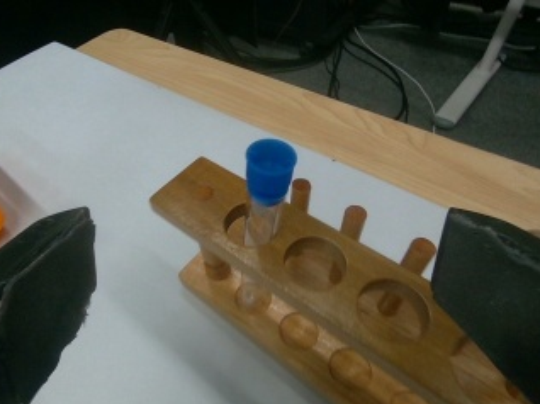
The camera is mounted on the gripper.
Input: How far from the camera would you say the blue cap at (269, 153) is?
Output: It's 11.9 centimetres away.
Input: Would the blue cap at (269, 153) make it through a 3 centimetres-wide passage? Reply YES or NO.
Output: YES
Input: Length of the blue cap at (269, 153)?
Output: I make the blue cap at (269, 153) about 2.1 centimetres.
